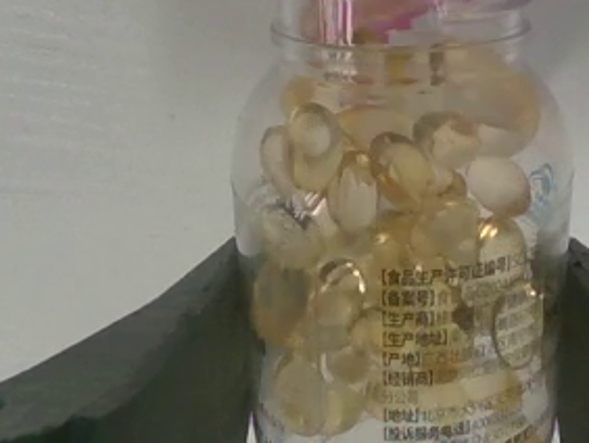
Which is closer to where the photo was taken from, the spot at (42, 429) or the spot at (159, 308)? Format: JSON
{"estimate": "spot at (42, 429)"}
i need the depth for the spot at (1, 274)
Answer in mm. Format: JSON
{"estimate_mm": 222}
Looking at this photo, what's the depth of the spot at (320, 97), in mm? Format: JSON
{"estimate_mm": 108}
